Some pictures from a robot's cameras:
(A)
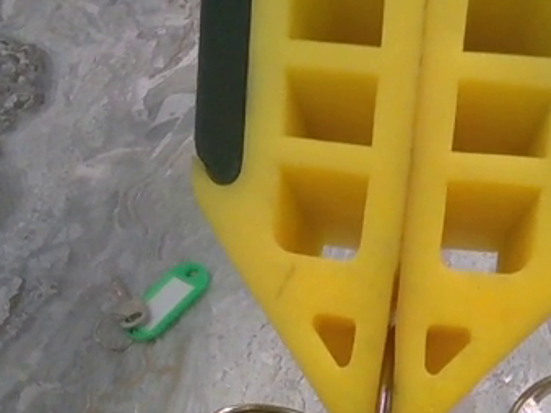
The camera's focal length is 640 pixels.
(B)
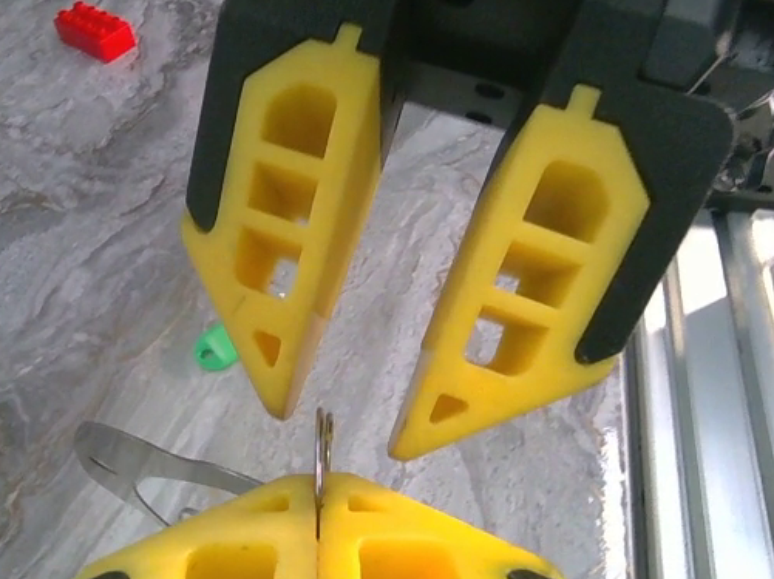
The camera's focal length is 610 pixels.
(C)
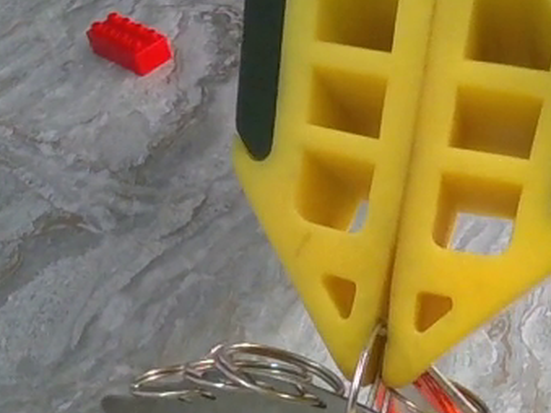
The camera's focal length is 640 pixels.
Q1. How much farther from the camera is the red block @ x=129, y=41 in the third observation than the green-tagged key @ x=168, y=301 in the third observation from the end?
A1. 18.6 cm

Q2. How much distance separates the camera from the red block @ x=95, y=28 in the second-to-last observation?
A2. 47.1 cm

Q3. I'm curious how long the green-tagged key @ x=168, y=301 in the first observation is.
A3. 4.8 cm

